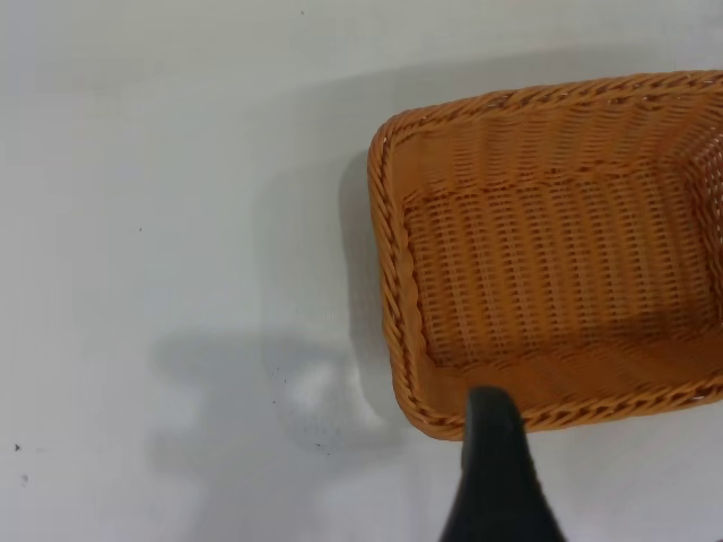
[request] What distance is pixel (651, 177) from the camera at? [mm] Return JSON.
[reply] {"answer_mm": 531}
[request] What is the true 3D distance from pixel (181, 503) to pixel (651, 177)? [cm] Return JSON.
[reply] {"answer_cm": 41.4}
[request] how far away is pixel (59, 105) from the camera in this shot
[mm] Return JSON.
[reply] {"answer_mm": 488}
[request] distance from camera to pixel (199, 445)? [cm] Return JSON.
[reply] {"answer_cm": 47.1}
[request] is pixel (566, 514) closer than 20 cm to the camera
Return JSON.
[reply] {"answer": true}
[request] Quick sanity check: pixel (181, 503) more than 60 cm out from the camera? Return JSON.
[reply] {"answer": false}
